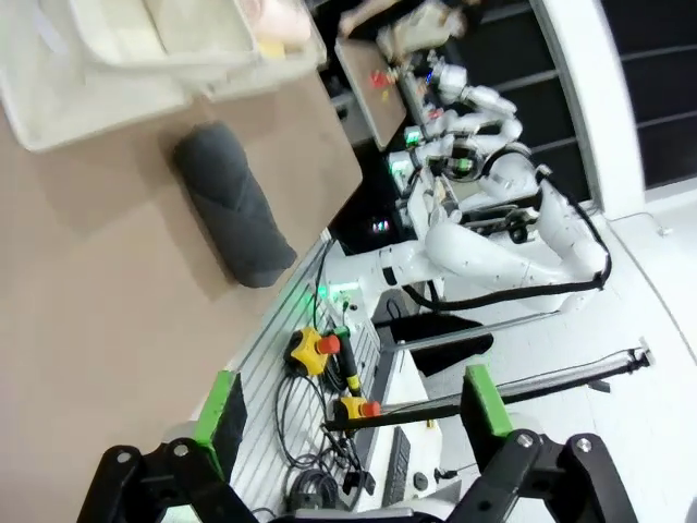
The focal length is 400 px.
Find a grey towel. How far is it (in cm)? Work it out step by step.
Location: (229, 198)
Edge pixels: (203, 221), (262, 192)
Size in pixels = sqrt((262 - 203)^2 + (221 - 192)^2) = 66 px
Real size: about 7.9 cm
Depth = focal length * real size / size in pixels = 400 * 7.9 / 66 = 47.9 cm
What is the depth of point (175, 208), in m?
0.431
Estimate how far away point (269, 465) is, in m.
0.652
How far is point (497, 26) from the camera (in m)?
3.157
